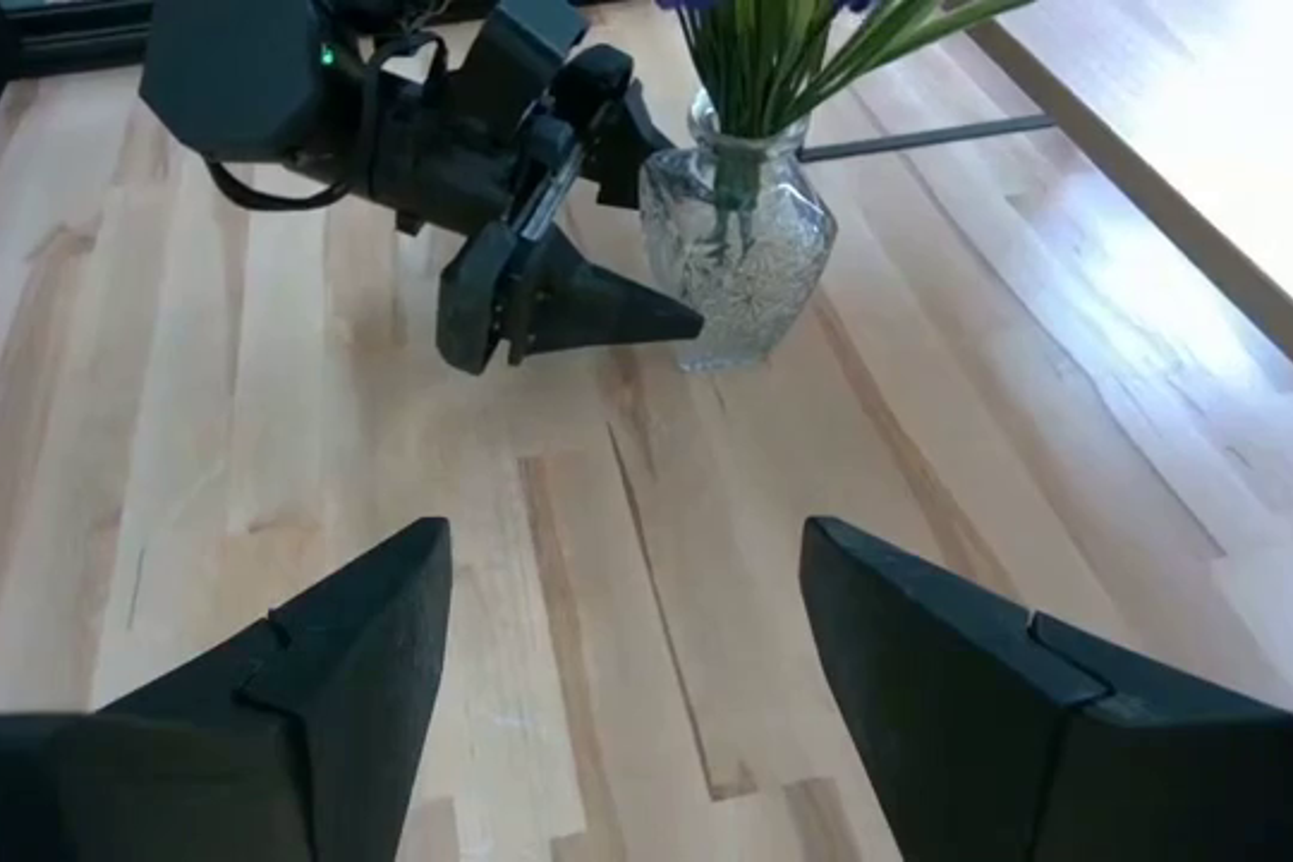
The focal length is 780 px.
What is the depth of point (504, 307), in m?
0.297
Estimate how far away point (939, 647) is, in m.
0.073
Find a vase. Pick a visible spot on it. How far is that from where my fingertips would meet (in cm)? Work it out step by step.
Where the fingertips would meet: pixel (643, 558), depth ≈ 10.9 cm
Vase: pixel (731, 207), depth ≈ 30.0 cm
Ahead = object depth - fingertip depth = 30.0 - 10.9 = 19.1 cm
Right of the fingertips ≈ 5.3 cm
Down from the fingertips ≈ -10.3 cm
Straight-line distance = sqrt(ahead^2 + right^2 + down^2) = sqrt(19.1^2 + 5.3^2 + (-10.3)^2) = 22.3 cm
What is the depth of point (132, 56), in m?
0.572
